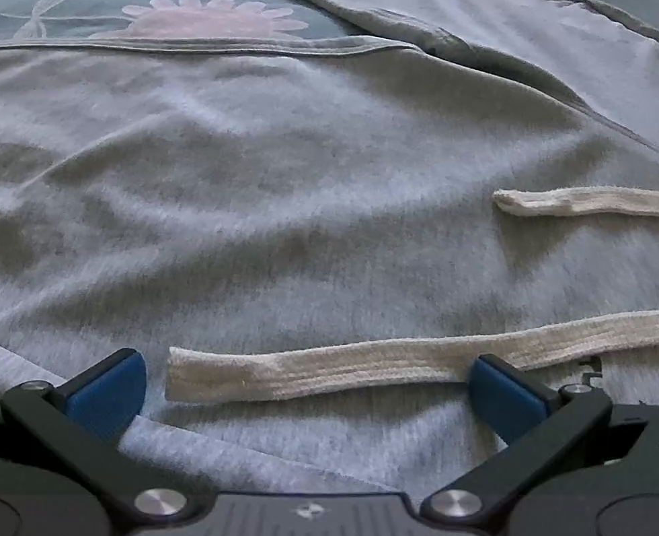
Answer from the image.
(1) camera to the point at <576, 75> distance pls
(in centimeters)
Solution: It's 26.7 centimeters away.
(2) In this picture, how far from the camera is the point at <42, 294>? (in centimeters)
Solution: The camera is 15.4 centimeters from the point at <42, 294>.
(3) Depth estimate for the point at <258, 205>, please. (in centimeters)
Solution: 18.3 centimeters from the camera.
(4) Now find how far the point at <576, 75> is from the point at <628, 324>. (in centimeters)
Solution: Estimated: 18.7 centimeters.
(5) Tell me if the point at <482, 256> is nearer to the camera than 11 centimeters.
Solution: No.
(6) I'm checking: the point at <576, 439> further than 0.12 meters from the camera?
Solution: No.
